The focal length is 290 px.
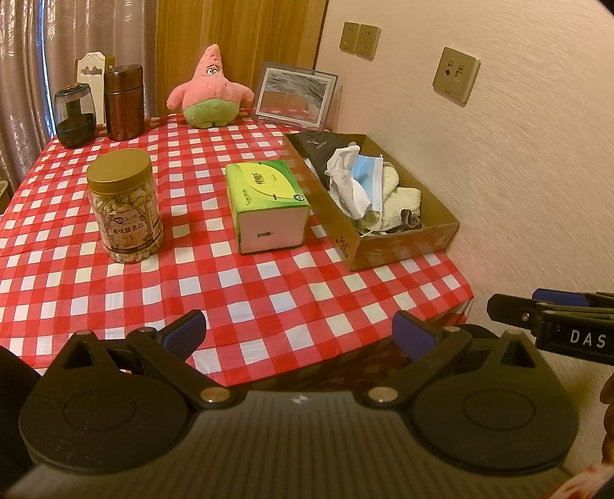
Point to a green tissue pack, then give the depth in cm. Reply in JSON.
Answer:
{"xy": [264, 199], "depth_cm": 36.6}

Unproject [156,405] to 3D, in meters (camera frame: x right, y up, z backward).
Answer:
(-0.033, -0.037, -0.052)

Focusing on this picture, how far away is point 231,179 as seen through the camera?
1.324ft

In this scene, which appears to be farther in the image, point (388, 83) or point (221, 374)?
point (388, 83)

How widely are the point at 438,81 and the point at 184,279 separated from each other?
52.8cm

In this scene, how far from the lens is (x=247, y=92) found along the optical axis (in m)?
0.723

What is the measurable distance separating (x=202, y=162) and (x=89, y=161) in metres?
0.302

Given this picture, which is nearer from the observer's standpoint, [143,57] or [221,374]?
[221,374]

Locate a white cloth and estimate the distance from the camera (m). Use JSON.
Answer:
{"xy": [345, 180], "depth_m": 0.428}

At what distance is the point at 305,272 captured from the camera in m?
0.398

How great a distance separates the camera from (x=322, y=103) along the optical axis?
2.339 feet

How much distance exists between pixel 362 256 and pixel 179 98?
2.036 ft

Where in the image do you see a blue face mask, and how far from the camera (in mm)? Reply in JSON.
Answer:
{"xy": [368, 172], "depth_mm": 533}

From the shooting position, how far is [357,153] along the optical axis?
1.531 feet

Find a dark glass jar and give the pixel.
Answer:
[75, 116]

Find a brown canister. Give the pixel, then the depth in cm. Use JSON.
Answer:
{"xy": [124, 101], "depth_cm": 55.9}

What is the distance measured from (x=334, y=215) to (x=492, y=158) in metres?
0.272

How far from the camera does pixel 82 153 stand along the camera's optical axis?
0.551m

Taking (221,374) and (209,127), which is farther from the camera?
(209,127)

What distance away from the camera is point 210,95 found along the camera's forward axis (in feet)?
2.095

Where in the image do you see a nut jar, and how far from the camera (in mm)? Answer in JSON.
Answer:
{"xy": [123, 208], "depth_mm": 307}

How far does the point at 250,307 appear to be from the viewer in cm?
34.4

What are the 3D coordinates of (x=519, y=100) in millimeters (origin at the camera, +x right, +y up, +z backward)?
(315, 205, -280)
